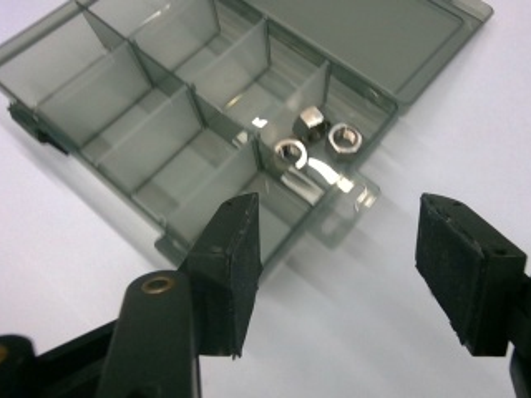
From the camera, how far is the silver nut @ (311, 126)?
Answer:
21.4cm.
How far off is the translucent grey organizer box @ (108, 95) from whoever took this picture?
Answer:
21.6cm.
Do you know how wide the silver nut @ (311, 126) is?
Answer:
2.0cm.
